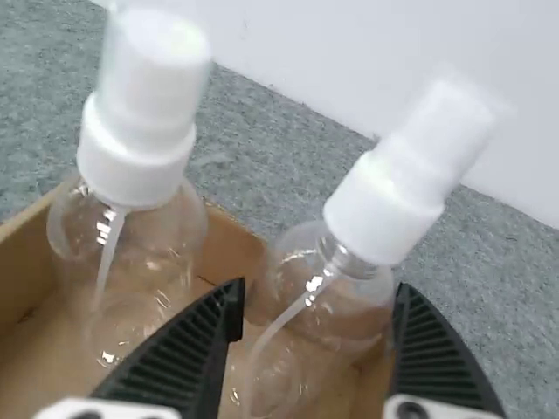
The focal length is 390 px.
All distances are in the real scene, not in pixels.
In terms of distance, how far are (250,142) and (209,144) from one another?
0.031 m

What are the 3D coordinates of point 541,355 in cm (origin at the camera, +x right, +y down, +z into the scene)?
(15.3, 8.8, 23.8)

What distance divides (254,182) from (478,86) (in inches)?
6.73

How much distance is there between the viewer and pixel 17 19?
300mm

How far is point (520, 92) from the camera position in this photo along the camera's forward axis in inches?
10.73

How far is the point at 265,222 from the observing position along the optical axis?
0.247m

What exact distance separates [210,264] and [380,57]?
7.79 inches

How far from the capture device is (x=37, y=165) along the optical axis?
0.222m

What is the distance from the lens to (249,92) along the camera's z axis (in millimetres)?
323

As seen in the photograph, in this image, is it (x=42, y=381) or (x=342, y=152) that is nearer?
(x=42, y=381)

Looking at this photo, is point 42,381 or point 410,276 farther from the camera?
point 410,276

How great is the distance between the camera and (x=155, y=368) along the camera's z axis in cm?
10.2

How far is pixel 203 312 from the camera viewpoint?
124mm

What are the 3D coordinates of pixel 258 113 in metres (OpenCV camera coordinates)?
(-0.022, -0.076, 0.310)

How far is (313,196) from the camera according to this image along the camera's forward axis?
27.3 cm

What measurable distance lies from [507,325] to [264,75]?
0.253 m

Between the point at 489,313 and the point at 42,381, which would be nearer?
the point at 42,381
